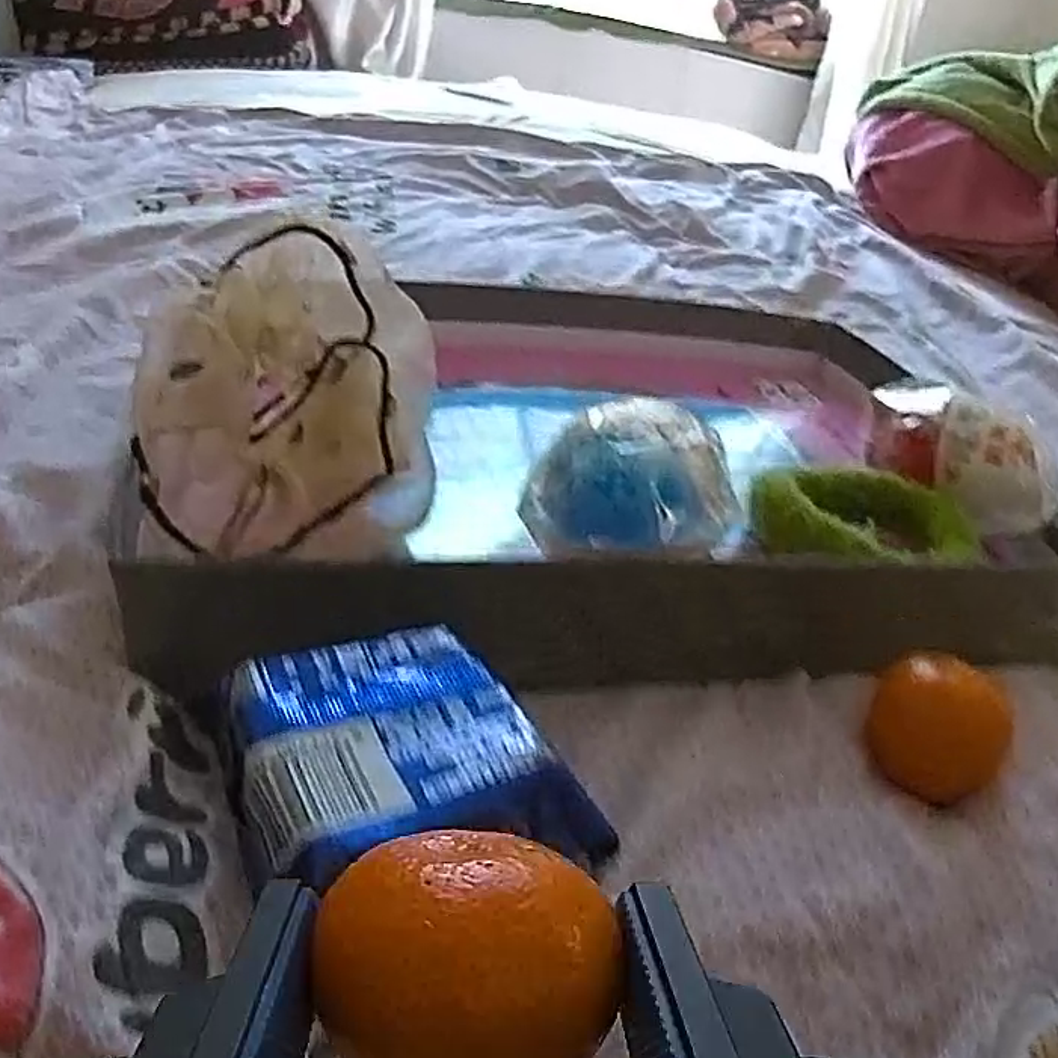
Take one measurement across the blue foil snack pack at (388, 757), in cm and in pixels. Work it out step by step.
True size ≈ 5.8 cm
Edges: (227, 768), (549, 747)
Apparent size = √((549 - 227)² + (768 - 747)²) = 323 px
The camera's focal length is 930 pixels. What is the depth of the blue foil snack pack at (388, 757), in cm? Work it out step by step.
Distance from the camera = focal length × true size / apparent size = 930 × 5.8 / 323 = 16.7 cm
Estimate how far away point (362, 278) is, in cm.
24.9
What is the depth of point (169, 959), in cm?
14.7
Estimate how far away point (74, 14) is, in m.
1.38
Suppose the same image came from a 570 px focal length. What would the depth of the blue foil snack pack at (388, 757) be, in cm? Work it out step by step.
Distance from the camera = focal length × true size / apparent size = 570 × 5.8 / 323 = 10.2 cm
